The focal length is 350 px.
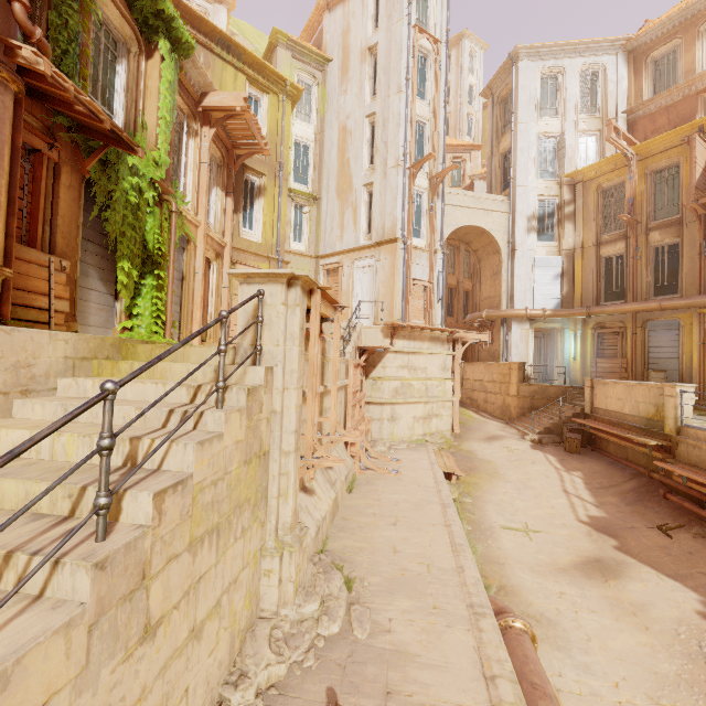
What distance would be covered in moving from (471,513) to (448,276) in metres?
24.3

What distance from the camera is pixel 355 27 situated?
20.4 metres

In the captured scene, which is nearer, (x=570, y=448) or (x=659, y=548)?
(x=659, y=548)

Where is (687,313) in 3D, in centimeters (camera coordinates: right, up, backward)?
(1553, 182, -1638)

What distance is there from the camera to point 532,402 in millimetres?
18797

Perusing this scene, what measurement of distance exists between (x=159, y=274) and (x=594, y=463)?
15.7 m

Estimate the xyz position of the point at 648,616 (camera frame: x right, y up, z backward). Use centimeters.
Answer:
(562, -501, -672)

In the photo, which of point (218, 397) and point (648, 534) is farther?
point (648, 534)

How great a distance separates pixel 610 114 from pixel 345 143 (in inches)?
617

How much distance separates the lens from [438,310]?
62.7 feet

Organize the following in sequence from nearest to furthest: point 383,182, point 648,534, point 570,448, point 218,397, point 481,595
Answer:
1. point 218,397
2. point 481,595
3. point 648,534
4. point 570,448
5. point 383,182

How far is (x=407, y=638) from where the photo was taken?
4.41 metres

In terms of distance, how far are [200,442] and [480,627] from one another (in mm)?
4367

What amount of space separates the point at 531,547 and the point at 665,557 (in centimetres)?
284

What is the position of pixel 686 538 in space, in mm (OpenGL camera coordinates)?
(8057, -4488, -8523)

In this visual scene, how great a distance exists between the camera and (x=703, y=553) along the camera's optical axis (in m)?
8.00

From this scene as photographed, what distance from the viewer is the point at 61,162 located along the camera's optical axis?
6.97 meters

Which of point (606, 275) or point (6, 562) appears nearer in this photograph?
point (6, 562)

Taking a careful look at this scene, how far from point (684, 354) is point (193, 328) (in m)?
21.4

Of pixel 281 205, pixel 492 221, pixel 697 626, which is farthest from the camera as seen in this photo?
pixel 492 221

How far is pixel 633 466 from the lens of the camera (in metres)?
11.7

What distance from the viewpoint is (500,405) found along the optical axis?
807 inches

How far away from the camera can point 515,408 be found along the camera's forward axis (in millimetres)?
19328
